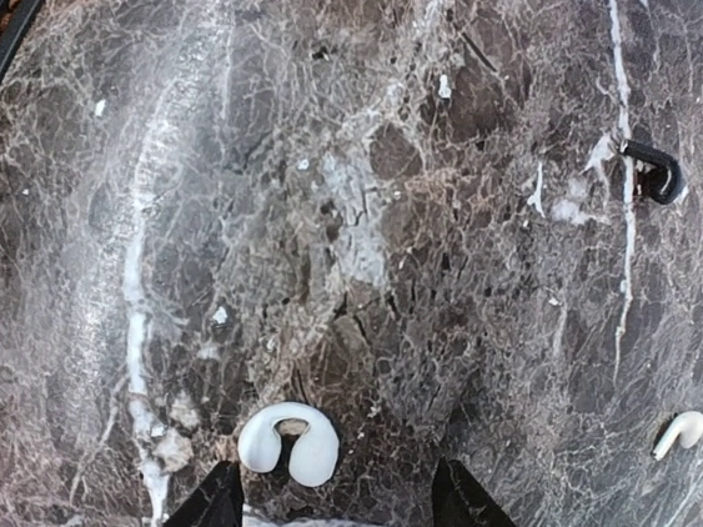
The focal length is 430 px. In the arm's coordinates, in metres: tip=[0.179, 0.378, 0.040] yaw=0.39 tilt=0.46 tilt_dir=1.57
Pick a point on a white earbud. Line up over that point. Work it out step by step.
White earbud: at (314, 455)
Spot straight below the gripper: (327, 453)
Error right in the image ≈ -0.003 m
Error up in the image ≈ 0.000 m
Image right, in the arm's axes = (cos(yaw), sin(yaw)) = (cos(0.39), sin(0.39)) = (0.925, 0.380)
Image up, in the arm's axes = (-sin(yaw), cos(yaw)) = (-0.380, 0.925)
Move = error right × image right + error up × image up = -0.003 × (0.925, 0.380) + 0.000 × (-0.380, 0.925) = (-0.003, -0.001) m
Goal = tip + move = (0.179, 0.378) + (-0.003, -0.001) = (0.176, 0.377) m
Length of the move = √((-0.003)² + (-0.001)²) = 0.003 m
Lined up already (within 0.02 m)? 0.003 < 0.02, so yes
